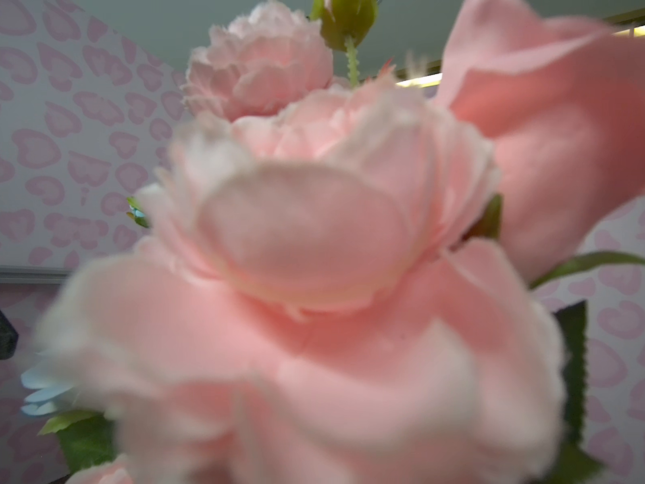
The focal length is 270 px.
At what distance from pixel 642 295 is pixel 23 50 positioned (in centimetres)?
119.7

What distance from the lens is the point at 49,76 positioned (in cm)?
60.4

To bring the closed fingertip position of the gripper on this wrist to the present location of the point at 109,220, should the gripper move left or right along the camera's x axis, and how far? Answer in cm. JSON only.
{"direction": "left", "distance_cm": 52.7}

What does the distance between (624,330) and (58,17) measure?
1212 mm

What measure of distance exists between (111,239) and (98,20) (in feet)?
1.541

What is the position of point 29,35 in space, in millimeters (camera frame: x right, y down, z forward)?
(-577, -381, 577)

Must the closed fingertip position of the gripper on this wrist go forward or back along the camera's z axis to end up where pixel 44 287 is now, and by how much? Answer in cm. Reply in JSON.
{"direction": "forward", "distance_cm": 52.4}

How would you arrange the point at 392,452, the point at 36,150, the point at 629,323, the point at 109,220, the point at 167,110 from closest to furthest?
the point at 392,452, the point at 629,323, the point at 36,150, the point at 109,220, the point at 167,110

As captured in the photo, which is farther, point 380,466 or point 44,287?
point 44,287

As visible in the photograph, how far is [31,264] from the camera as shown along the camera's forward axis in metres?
0.602

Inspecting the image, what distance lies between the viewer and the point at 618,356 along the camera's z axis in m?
0.409

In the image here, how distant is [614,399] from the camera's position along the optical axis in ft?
1.331

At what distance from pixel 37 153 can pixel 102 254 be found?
8.95 inches

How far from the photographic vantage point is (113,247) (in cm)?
71.0

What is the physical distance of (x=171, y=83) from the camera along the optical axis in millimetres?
790

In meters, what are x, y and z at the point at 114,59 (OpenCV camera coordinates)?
(-0.496, -0.409, 0.685)

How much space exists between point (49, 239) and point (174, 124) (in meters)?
0.392

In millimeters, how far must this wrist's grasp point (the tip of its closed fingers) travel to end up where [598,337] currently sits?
578

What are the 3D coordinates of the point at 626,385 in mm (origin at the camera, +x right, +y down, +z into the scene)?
(490, 215, 400)

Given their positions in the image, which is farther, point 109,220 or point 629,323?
point 109,220

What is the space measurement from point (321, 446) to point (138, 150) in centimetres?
87.6

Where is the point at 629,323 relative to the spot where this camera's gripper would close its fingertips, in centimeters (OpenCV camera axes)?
(49.6, 7.3, 31.3)

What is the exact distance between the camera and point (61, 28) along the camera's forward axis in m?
0.611

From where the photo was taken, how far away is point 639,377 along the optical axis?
0.393m

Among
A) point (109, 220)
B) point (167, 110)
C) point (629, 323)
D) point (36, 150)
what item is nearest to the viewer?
point (629, 323)

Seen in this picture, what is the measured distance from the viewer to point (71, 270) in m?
0.649
